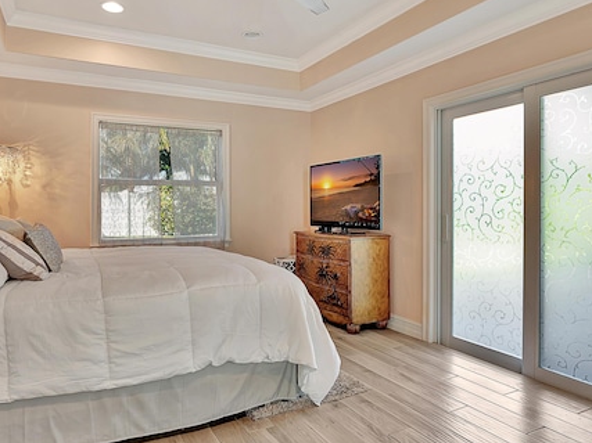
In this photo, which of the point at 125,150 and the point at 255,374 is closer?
the point at 255,374

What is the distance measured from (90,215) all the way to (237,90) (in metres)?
2.06

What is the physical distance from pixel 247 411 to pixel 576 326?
2.10 metres

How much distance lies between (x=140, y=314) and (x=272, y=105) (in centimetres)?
354

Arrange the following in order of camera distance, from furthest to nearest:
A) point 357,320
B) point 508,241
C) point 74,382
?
1. point 357,320
2. point 508,241
3. point 74,382

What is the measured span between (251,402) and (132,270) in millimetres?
978

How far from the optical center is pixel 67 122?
3648 millimetres

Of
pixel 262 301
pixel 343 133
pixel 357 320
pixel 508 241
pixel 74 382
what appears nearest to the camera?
pixel 74 382

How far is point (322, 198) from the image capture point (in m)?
4.33

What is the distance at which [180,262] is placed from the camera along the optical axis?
2431 millimetres

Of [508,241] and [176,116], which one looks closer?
[508,241]

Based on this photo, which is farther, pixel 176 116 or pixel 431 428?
pixel 176 116

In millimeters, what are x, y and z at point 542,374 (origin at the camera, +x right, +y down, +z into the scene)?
(1602, 1007, 2810)

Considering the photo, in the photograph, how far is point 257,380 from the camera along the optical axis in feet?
7.16

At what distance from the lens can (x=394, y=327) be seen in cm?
390

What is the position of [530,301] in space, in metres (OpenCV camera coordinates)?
(1.57, 0.54, 2.89)

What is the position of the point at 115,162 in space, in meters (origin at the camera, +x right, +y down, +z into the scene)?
(-1.87, -0.61, 3.93)

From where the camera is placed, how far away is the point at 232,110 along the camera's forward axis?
4517mm

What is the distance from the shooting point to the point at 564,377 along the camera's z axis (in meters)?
2.70

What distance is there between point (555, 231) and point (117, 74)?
3840 millimetres

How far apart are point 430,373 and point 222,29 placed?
10.7 feet

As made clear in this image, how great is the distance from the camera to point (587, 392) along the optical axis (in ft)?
8.49

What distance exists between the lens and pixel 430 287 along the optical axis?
3.57 meters
